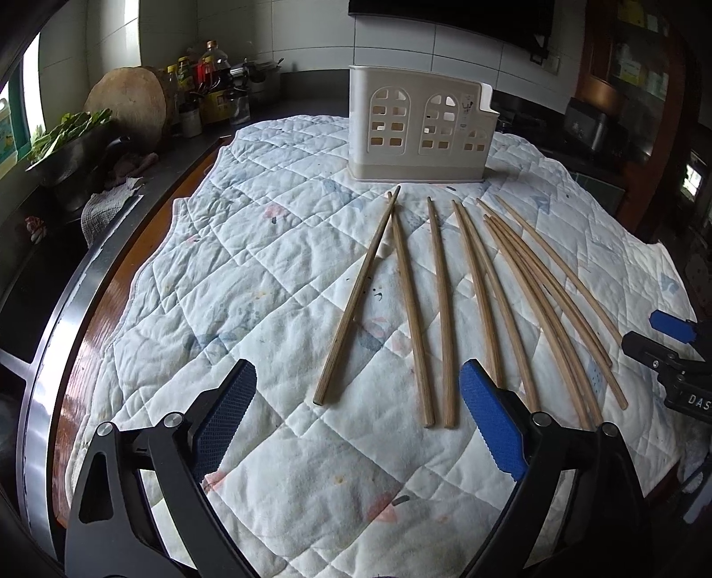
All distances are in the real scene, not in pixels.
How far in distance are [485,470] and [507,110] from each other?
112.8 centimetres

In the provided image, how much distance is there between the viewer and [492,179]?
1.164 feet

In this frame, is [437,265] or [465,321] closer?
[465,321]

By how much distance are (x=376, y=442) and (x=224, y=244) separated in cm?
21.1

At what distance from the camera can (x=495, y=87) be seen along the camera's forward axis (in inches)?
34.95

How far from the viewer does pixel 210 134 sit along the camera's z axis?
0.576m

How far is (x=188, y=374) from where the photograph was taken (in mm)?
148

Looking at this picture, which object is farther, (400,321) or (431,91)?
(431,91)

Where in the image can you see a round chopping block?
(129, 98)

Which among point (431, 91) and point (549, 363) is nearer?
point (549, 363)

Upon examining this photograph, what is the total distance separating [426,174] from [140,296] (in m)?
0.343

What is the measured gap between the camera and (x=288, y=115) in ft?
2.156

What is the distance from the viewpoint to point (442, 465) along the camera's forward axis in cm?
12.0

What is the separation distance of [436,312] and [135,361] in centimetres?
22.6

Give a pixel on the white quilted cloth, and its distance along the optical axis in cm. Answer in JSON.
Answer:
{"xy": [267, 289], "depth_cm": 19.9}

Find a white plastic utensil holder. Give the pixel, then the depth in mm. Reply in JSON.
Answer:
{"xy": [418, 134], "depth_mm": 275}

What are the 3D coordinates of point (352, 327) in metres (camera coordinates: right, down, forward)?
(-0.005, 0.026, 0.179)

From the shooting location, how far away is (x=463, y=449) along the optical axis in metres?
0.125

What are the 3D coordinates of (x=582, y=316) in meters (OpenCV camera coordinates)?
(0.195, 0.025, 0.181)

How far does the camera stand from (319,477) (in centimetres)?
11.5
